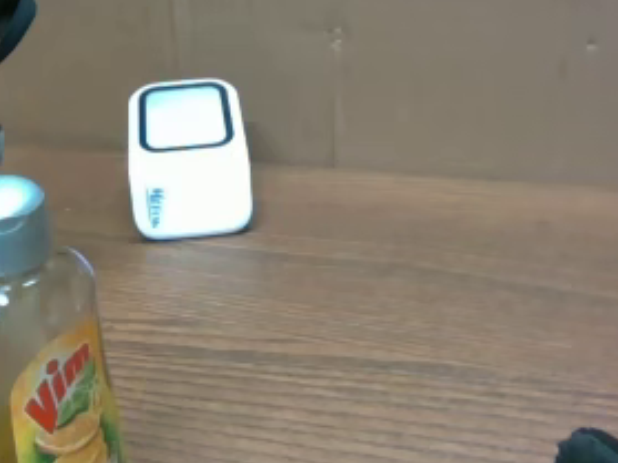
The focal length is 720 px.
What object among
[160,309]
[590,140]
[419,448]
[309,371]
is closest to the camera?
[419,448]

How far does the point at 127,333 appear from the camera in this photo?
1.420ft

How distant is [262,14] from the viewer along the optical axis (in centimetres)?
60.8

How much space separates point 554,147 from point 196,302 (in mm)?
320

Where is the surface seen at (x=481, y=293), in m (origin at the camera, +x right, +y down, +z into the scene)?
(0.106, 0.038, 0.470)

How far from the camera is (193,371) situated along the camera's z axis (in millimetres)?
401

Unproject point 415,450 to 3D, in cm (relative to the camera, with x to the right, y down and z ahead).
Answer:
(4.8, 10.3, 35.3)

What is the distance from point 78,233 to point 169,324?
0.15 m

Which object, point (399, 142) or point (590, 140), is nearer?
point (590, 140)

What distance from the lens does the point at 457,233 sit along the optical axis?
21.35 inches

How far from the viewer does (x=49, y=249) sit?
240mm

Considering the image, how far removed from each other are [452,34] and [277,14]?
0.14 metres

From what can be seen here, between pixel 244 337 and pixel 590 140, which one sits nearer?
pixel 244 337

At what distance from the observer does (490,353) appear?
41.8 cm

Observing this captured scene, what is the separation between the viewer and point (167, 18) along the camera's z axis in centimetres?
63.2

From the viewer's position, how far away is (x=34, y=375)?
23.9 cm

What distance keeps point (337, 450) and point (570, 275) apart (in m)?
0.22

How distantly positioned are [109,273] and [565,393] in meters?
0.29

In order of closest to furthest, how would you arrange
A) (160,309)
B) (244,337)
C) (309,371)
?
1. (309,371)
2. (244,337)
3. (160,309)

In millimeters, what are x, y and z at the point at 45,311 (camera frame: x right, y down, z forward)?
(-90, 27, 237)

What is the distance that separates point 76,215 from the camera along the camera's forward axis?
1.898 ft

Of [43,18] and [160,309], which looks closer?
[160,309]

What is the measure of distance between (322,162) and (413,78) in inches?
4.40
